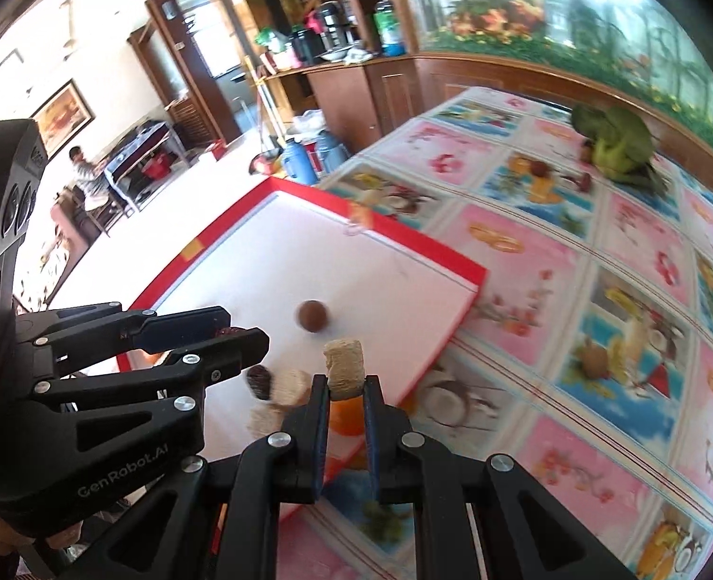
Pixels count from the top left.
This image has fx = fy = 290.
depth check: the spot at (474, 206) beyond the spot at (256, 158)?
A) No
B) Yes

A

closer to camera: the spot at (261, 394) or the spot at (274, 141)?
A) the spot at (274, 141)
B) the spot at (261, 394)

B

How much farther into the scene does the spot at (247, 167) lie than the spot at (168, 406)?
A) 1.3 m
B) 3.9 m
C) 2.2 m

C

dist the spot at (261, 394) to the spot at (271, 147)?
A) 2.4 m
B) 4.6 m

A

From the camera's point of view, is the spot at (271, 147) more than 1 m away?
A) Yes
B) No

A

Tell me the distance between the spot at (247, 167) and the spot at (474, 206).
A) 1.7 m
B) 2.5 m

B

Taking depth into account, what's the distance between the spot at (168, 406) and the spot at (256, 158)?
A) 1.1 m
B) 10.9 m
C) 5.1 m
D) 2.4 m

D

